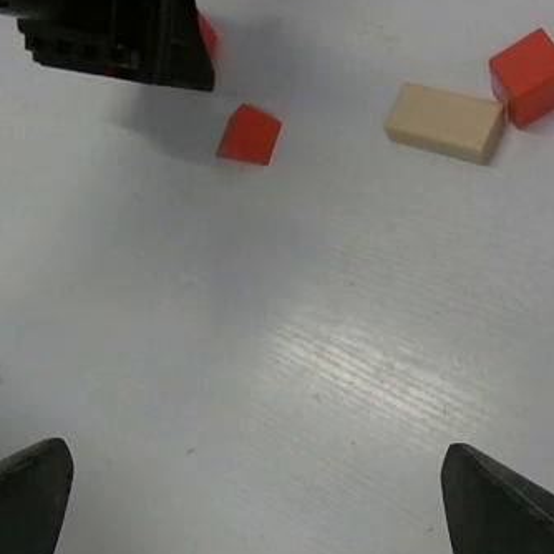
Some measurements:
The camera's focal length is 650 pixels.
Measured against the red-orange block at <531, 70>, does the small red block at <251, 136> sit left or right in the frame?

Left

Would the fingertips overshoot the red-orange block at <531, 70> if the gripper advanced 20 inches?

Yes

